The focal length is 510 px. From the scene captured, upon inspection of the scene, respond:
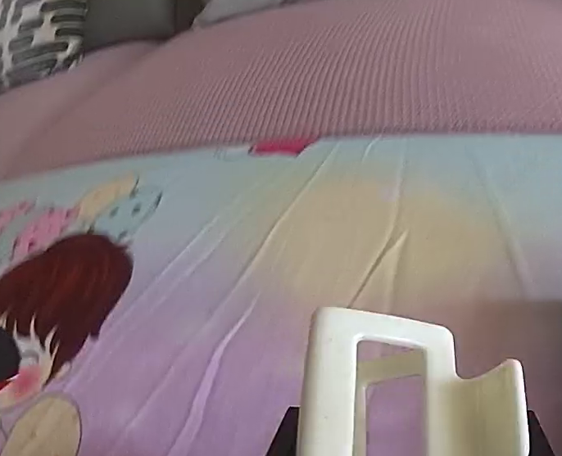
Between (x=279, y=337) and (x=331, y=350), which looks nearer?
(x=331, y=350)

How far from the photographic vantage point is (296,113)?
1.446 ft

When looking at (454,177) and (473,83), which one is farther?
(473,83)

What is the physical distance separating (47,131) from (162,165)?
356 millimetres

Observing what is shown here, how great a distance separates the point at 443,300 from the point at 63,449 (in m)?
0.199

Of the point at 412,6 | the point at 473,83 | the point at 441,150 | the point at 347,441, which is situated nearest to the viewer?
the point at 347,441

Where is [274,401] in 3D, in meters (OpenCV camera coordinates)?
(-0.004, 0.072, 0.203)

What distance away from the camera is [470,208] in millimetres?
258

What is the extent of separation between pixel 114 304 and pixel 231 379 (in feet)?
0.333

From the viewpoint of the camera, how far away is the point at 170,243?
0.312 m

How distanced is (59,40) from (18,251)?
30.49 inches

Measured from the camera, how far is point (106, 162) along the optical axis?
1.563ft

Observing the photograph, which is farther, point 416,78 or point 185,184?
point 416,78

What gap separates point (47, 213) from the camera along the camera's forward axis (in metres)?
0.409

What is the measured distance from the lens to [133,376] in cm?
23.8

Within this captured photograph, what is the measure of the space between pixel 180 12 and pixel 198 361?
37.64 inches

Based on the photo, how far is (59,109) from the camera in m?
0.776

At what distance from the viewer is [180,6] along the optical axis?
3.291 feet

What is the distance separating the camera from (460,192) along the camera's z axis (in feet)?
0.887

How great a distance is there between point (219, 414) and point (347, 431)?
0.127 metres

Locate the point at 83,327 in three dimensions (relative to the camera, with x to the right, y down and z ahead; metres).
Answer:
(-0.118, 0.053, 0.277)

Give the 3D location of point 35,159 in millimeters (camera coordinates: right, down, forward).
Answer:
(-321, -94, 594)

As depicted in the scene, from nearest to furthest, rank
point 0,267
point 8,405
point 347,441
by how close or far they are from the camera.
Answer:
1. point 347,441
2. point 8,405
3. point 0,267
